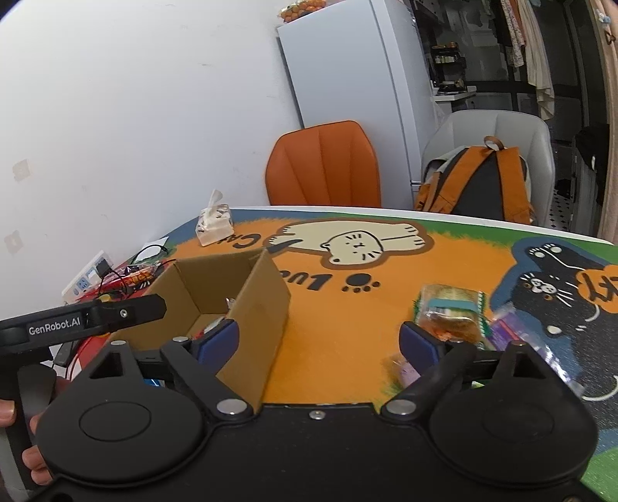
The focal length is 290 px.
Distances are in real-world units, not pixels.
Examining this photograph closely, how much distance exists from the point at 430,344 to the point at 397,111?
1.120 meters

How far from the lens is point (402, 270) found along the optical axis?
40.6 cm

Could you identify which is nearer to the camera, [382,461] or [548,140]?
[382,461]

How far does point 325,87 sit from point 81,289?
1.182m

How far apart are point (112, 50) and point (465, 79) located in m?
3.040

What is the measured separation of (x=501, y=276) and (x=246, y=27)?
51.66 inches

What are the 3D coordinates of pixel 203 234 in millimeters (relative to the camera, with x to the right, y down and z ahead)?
(-272, -46, 655)

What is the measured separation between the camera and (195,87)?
0.861 m

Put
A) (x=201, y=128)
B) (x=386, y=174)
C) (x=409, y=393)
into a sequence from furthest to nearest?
(x=386, y=174) > (x=201, y=128) > (x=409, y=393)

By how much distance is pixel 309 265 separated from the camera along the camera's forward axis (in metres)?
0.483

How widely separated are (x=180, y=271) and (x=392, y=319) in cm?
29.1

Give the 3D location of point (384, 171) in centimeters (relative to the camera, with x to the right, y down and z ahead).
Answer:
(28.8, -35.5, 117.6)

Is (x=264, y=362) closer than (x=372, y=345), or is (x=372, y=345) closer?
(x=264, y=362)

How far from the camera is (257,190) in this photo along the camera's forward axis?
1170mm

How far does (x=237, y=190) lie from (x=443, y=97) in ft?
4.473

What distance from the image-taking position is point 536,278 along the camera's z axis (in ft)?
1.001

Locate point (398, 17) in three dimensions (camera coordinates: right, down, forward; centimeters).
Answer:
(34.0, -98.2, 86.1)

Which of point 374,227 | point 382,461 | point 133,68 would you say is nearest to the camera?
point 382,461

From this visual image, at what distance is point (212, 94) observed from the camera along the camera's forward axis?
0.920m

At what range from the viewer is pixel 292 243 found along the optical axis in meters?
0.567

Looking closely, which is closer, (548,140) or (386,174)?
(548,140)

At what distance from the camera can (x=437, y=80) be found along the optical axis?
2.415 meters

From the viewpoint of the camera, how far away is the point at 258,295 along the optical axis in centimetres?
28.8
